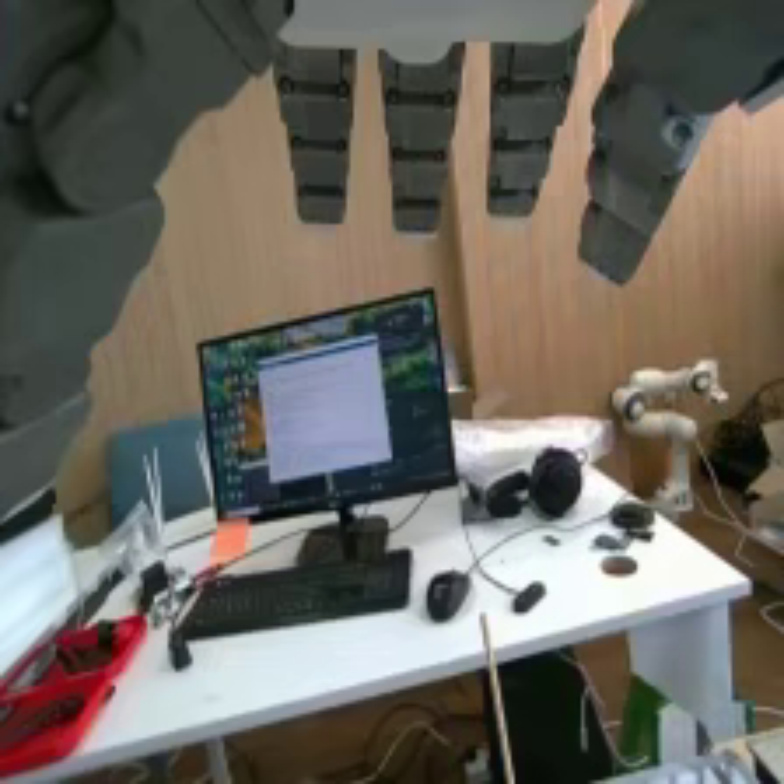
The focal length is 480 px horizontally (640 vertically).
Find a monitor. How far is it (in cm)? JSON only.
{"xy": [327, 411], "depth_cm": 106.0}
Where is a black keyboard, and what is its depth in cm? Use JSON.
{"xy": [299, 596], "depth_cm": 90.9}
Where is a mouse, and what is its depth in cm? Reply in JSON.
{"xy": [449, 596], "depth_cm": 79.1}
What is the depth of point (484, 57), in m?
2.561
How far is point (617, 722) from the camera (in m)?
1.545
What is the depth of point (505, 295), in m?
2.633
